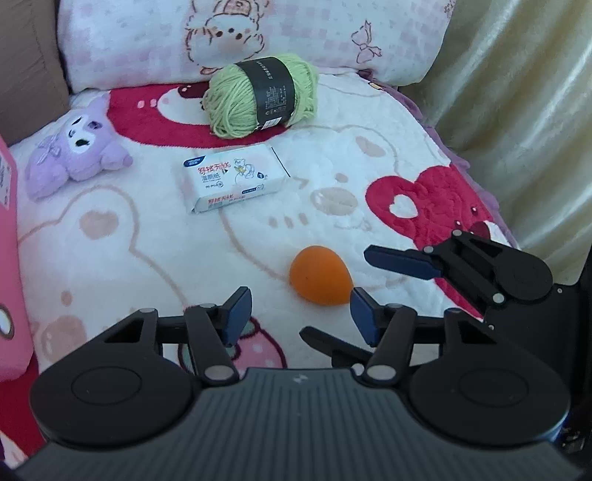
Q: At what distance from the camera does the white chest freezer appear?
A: No white chest freezer in view, so I can't say.
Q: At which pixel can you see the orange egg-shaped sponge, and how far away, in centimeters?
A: (319, 276), 18.9 centimeters
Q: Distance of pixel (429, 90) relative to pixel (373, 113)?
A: Roughly 40.5 centimeters.
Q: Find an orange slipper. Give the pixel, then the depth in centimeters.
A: I can't answer that: there isn't an orange slipper in the photo.
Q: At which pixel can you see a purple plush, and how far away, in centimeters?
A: (75, 147), 16.8 centimeters
